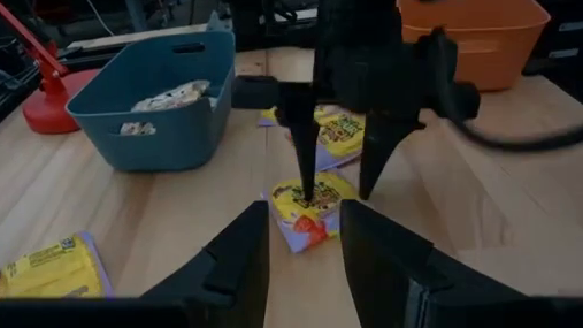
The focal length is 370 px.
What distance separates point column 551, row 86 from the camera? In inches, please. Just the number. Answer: 17.2
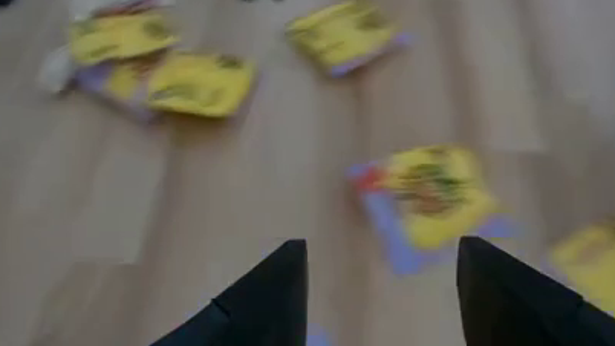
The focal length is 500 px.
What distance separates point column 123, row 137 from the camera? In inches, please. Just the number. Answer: 14.3
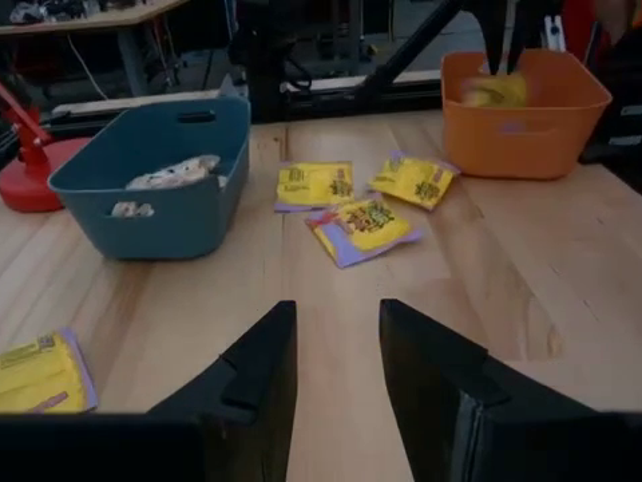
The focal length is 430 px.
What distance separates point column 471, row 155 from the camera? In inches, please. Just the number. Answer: 17.4
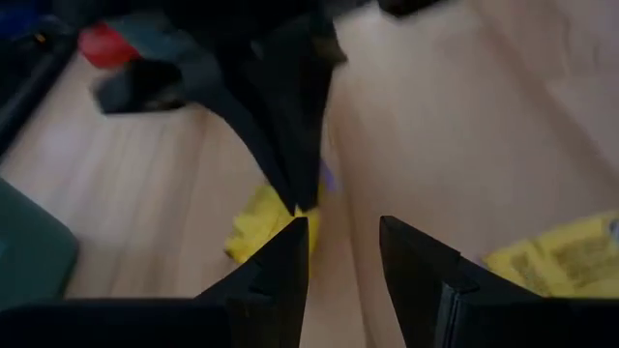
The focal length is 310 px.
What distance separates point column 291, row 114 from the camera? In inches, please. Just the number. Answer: 5.4
